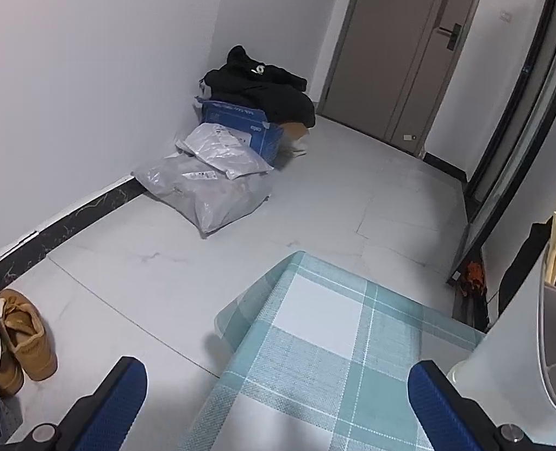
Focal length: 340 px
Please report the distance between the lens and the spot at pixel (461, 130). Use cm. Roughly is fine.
212
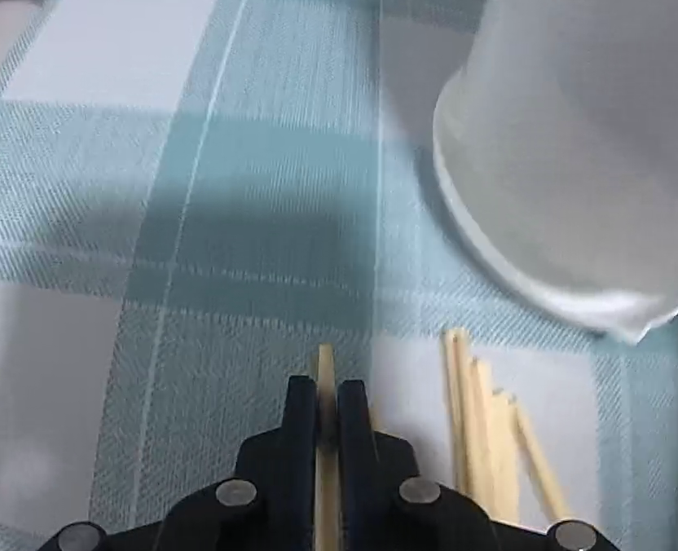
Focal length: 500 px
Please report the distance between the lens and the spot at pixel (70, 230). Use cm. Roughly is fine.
14
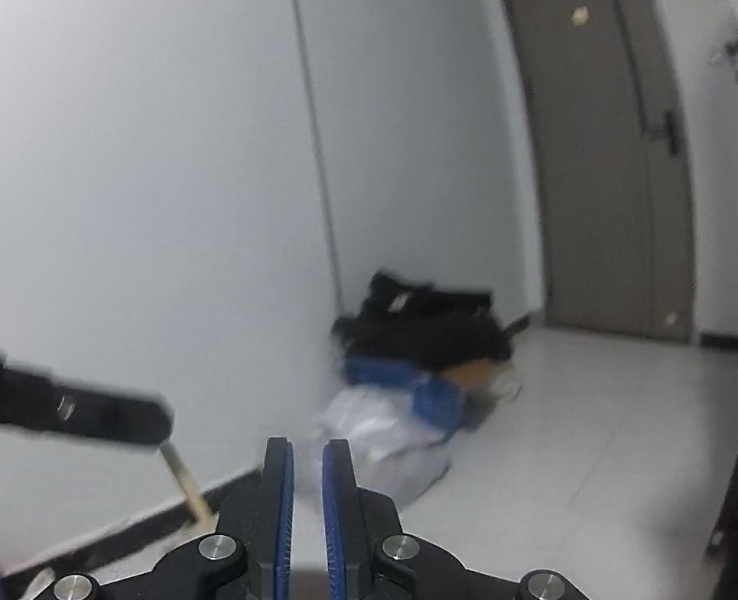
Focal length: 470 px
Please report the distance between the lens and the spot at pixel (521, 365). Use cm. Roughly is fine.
199
